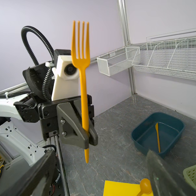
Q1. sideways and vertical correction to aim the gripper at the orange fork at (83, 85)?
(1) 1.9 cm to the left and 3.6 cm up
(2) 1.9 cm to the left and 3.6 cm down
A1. 1

